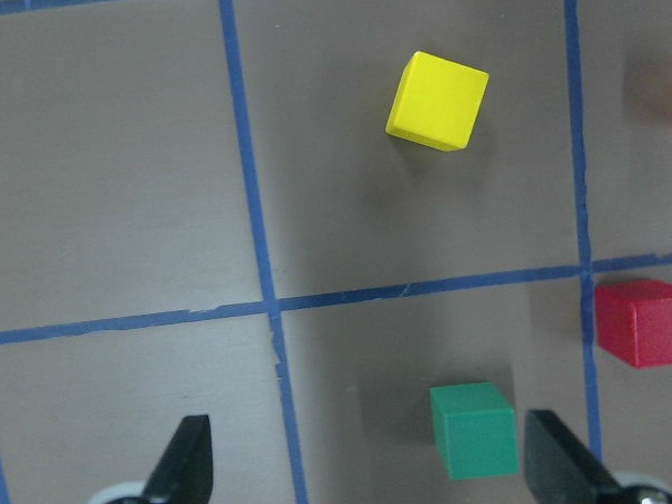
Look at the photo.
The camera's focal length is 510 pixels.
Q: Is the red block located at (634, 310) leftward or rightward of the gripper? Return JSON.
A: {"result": "right"}
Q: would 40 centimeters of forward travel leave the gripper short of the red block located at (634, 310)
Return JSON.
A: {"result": false}
